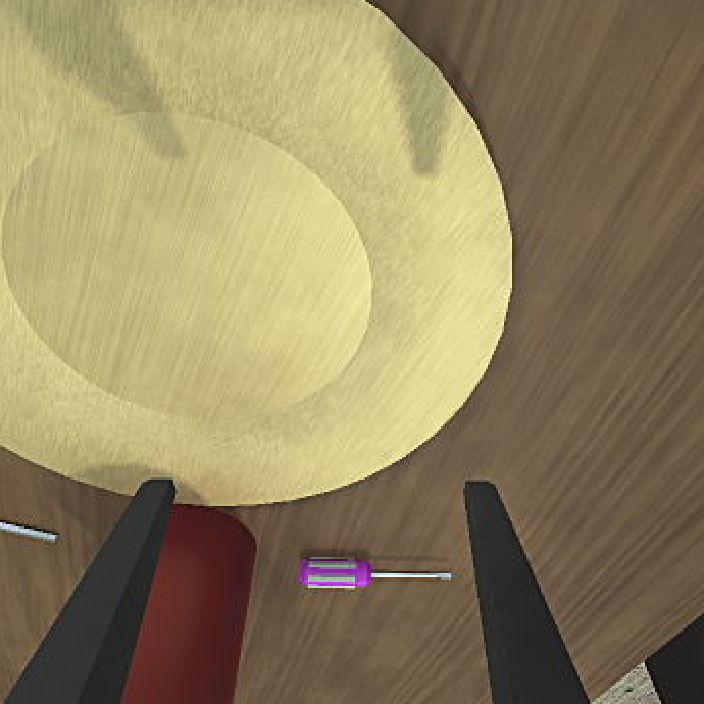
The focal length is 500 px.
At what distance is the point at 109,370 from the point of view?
22.5 cm

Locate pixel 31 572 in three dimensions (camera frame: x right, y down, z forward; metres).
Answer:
(-0.198, 0.132, 0.338)

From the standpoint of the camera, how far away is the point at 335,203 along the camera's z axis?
0.174m

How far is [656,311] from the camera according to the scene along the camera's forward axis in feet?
0.693

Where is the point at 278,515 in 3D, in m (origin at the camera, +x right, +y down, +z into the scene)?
(-0.042, 0.089, 0.303)

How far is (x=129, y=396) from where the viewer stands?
235mm

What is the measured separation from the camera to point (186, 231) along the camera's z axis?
0.181 m

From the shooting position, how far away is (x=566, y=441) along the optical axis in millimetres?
265

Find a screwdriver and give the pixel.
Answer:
[349, 572]

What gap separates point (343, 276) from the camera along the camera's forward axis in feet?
0.637

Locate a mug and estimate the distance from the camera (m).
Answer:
(182, 668), 0.242 m

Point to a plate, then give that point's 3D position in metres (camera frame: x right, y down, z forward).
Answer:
[158, 205], at (-0.069, -0.053, 0.174)

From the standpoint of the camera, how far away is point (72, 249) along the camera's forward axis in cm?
18.6
